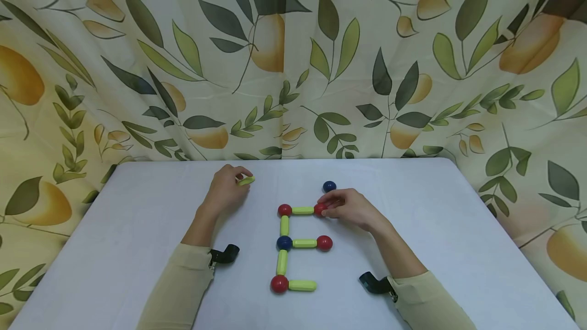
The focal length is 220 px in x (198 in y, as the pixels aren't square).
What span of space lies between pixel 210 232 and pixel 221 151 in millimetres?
282

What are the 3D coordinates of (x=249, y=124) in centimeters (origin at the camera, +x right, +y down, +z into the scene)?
(-8.6, -11.4, 55.2)

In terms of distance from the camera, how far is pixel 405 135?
585 millimetres

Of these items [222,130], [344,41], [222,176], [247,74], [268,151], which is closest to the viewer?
[344,41]

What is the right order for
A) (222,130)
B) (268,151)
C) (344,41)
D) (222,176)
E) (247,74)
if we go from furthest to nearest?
(268,151) > (222,130) > (222,176) > (247,74) > (344,41)

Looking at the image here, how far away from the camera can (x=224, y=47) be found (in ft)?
1.316

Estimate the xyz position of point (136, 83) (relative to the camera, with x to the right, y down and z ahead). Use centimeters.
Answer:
(-31.8, -19.5, 47.5)

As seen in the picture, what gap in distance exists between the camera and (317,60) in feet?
1.430

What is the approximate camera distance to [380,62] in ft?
1.420

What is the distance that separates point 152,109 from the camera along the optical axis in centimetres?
52.0

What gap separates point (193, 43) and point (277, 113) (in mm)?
236

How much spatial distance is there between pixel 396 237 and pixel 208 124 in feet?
1.602

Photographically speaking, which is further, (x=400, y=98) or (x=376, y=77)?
(x=400, y=98)

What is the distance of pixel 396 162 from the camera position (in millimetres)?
646

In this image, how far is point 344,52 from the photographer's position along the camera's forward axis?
0.426 meters

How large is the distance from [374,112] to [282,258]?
424mm

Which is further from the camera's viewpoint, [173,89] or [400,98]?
[400,98]

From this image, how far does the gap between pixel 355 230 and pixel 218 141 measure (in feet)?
1.392

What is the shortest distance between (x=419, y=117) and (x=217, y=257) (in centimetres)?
57.5

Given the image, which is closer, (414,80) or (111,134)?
(414,80)

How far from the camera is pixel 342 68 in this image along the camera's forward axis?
447 millimetres

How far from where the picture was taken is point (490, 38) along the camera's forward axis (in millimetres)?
381

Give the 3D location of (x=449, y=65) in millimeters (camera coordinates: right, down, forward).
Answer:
(325, -219, 433)
